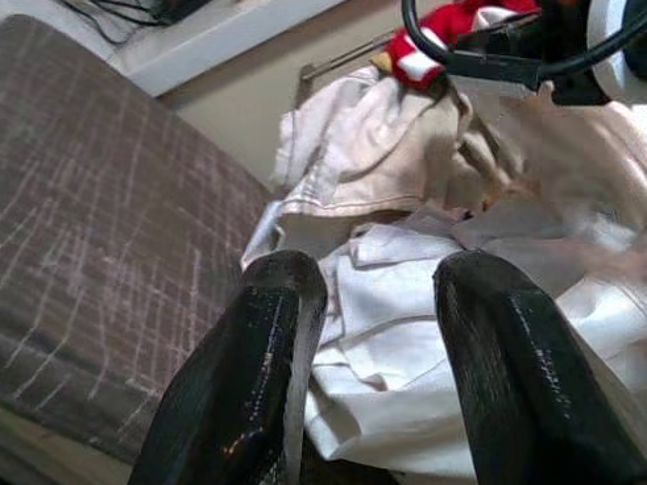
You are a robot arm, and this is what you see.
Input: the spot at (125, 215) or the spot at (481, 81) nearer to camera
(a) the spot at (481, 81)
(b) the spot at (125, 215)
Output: a
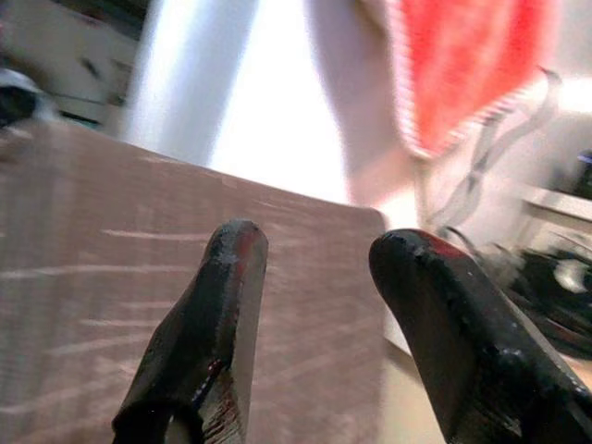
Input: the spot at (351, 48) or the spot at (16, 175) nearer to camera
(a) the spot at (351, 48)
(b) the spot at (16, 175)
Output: b
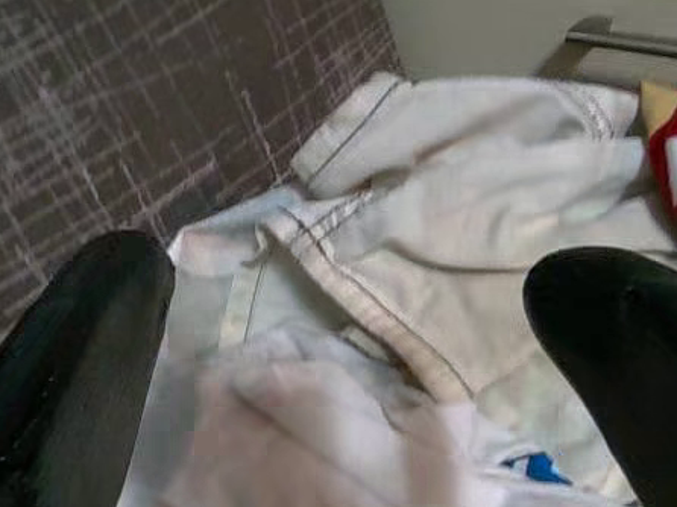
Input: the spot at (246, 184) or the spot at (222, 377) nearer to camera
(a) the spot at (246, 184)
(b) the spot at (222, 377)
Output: b
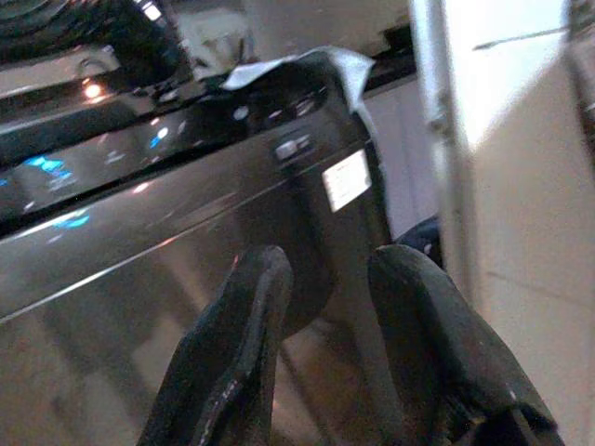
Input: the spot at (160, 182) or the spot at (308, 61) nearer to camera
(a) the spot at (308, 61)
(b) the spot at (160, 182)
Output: b
